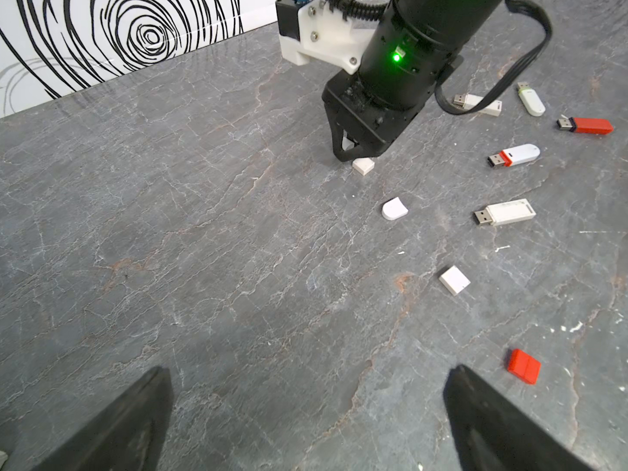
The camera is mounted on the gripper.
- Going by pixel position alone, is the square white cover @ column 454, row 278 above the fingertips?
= yes
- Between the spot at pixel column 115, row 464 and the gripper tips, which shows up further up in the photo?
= the gripper tips
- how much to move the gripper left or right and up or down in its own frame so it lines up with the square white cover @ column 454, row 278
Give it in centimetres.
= 12.4 to the right and 6.8 down
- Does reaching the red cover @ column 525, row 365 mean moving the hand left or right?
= right
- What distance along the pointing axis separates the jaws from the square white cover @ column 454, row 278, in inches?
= 5.2
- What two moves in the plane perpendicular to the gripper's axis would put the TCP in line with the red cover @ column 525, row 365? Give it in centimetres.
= 15.9 to the right and 10.0 down
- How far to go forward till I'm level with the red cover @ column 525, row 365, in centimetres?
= 8.0
